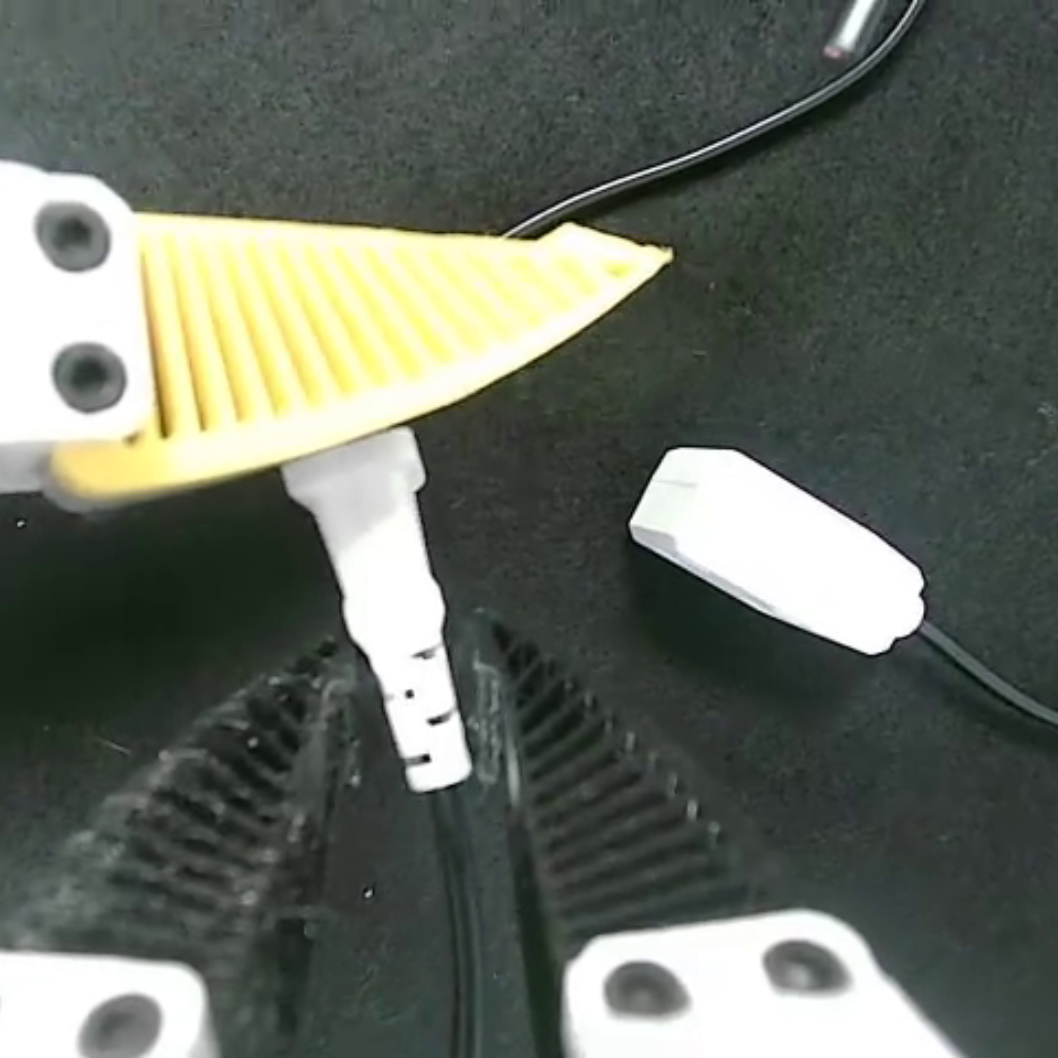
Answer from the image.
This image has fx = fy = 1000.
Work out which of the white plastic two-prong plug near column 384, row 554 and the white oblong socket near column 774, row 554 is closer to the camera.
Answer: The white plastic two-prong plug
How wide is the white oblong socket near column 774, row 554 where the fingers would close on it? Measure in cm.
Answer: 2.2 cm
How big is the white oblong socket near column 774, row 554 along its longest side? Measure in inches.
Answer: 2.1 in
